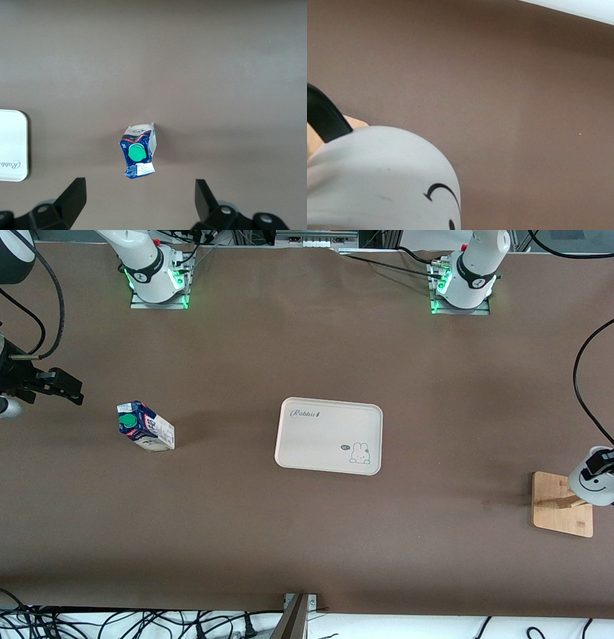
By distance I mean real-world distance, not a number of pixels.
Euclidean distance pixel x=328, y=200 to pixel x=480, y=188: 15.8 inches
direct distance pixel x=406, y=20–pixel x=553, y=107: 10.2 inches
distance from camera to pixel x=479, y=26: 20.4 inches
pixel x=480, y=188 observed depth: 19.4 inches
d(pixel x=385, y=8, pixel x=479, y=26): 5.5 inches
depth at pixel x=328, y=200: 4.2 inches
closest to lens, pixel x=553, y=107 or pixel x=351, y=174: Pixel x=351, y=174
pixel x=406, y=20 distance from lens: 19.5 inches
